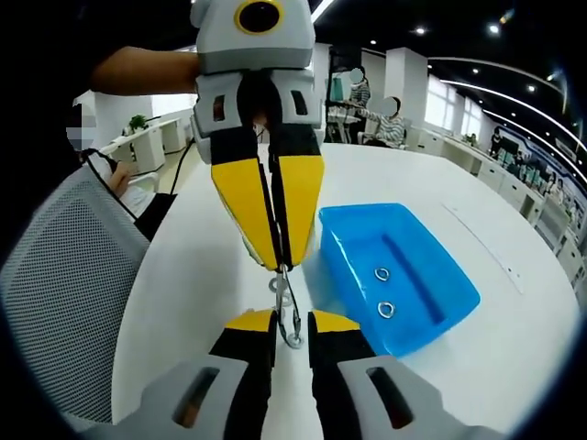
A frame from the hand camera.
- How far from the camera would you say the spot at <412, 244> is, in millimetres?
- 210 mm.
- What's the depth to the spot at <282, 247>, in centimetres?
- 8.0 cm.
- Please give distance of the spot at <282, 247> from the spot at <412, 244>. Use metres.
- 0.201 m.
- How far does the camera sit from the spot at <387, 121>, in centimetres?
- 184.3 cm.
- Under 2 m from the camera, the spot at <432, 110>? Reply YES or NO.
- NO.
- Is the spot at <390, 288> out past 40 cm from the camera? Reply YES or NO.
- NO.
